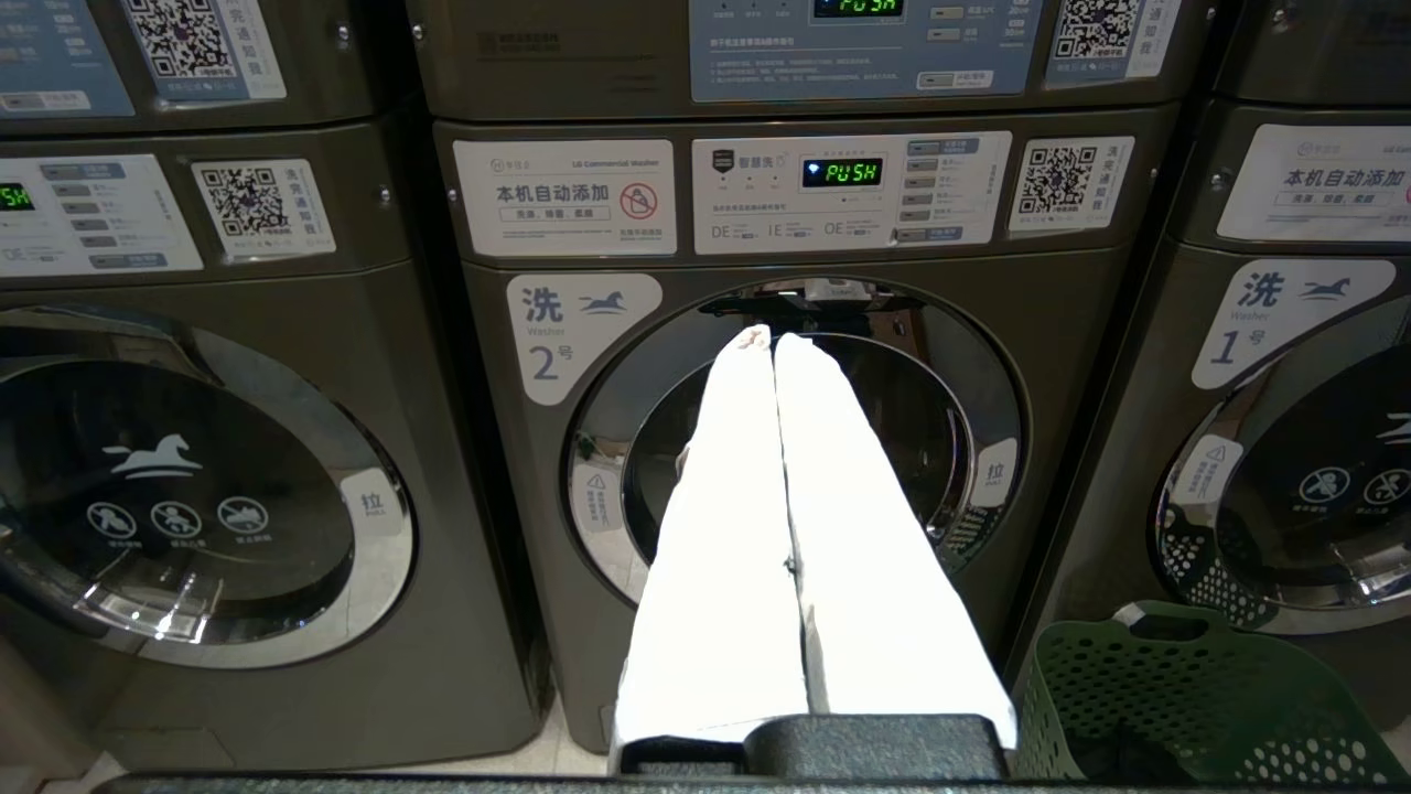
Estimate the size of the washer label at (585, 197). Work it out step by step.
True size ≈ 18.8 cm
Opposite edges: (463, 199), (675, 197)
Apparent size = √((675 − 463)² + (199 − 197)²) = 212 px
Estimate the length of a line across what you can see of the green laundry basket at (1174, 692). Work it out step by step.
True size ≈ 40.1 cm
Opposite edges: (1027, 689), (1351, 696)
Apparent size = √((1351 − 1027)² + (696 − 689)²) = 324 px
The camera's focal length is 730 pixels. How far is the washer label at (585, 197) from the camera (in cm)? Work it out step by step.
Distance from the camera = focal length × true size / apparent size = 730 × 18.8 / 212 = 64.7 cm
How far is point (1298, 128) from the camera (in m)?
0.625
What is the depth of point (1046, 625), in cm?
100.7
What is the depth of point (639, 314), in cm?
70.7
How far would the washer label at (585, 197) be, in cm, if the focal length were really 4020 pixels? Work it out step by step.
Distance from the camera = focal length × true size / apparent size = 4020 × 18.8 / 212 = 356.5 cm
